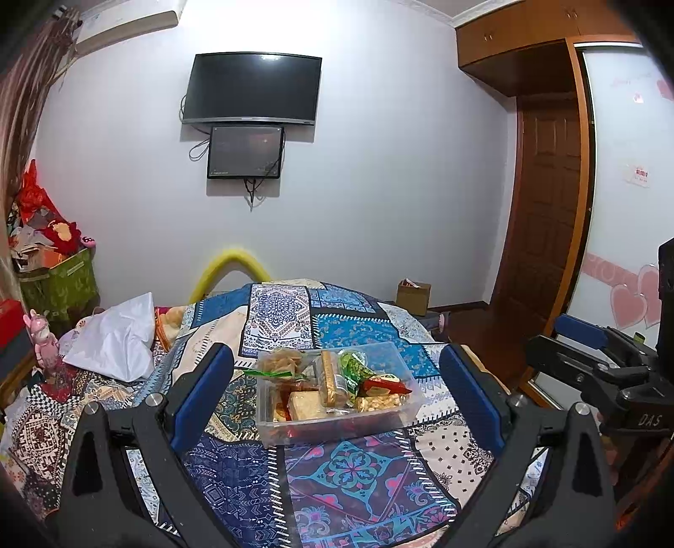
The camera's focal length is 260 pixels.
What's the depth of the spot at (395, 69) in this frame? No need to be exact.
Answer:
~128 centimeters
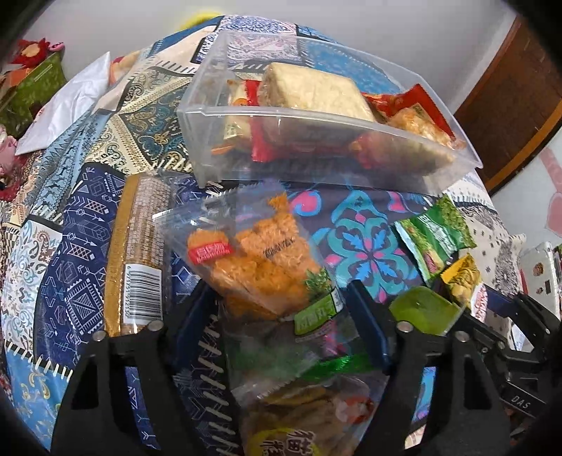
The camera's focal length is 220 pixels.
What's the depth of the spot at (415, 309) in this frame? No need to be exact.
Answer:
~10 centimeters
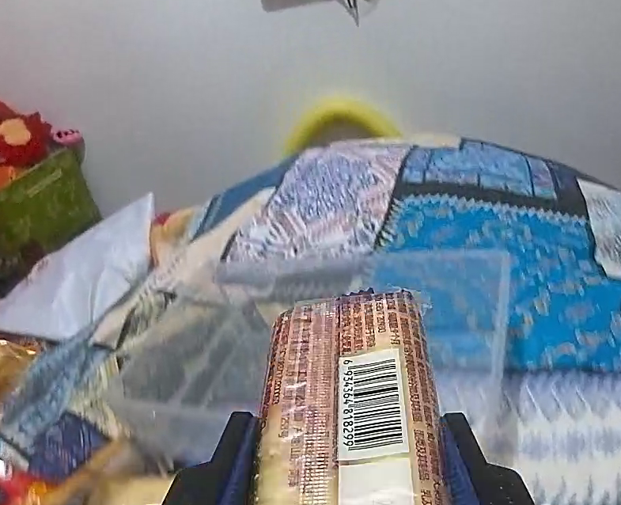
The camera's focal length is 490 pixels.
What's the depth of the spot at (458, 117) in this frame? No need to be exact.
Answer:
~134 centimeters
